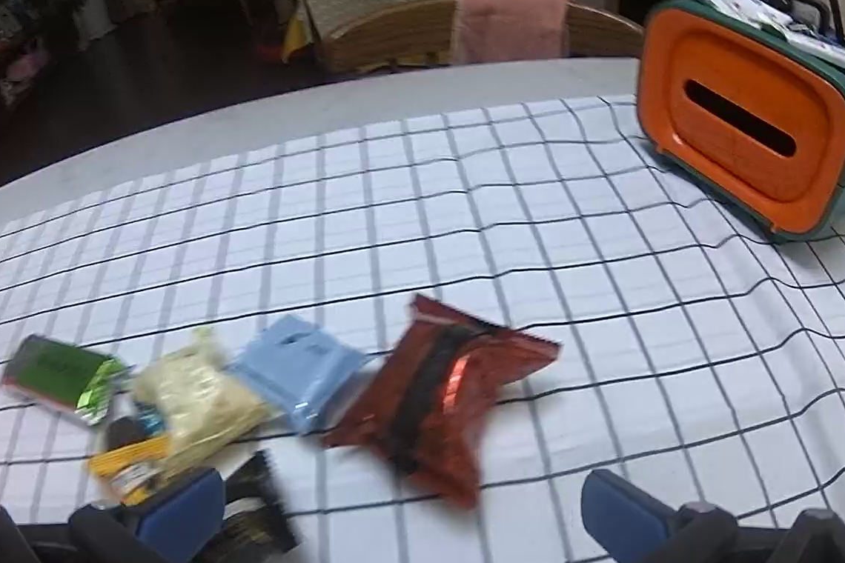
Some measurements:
Prompt: Is a small leftward camera yaw a good way to centre the green packet @ (x=73, y=379)?
Response: yes

Prompt: From the camera's view, the light blue packet @ (x=296, y=366) is not on which side of the green packet @ (x=73, y=379): left or right?
Response: left

